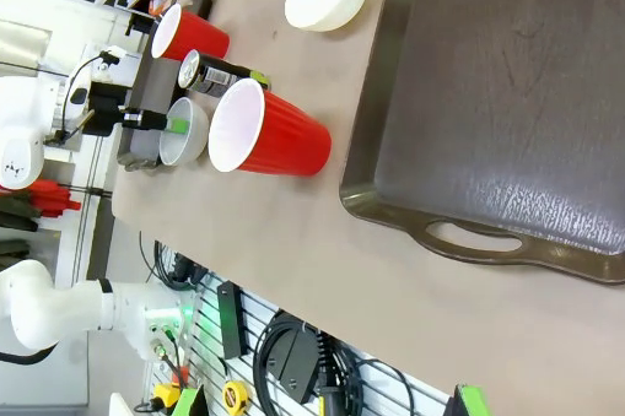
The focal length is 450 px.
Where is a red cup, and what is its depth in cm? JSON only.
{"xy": [259, 134], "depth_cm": 39.7}
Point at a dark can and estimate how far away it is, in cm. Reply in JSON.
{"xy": [208, 75], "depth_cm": 50.9}
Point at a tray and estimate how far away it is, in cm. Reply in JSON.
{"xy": [516, 112], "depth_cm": 32.0}
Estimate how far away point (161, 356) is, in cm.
94.2
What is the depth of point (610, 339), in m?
0.263
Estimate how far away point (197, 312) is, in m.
0.963
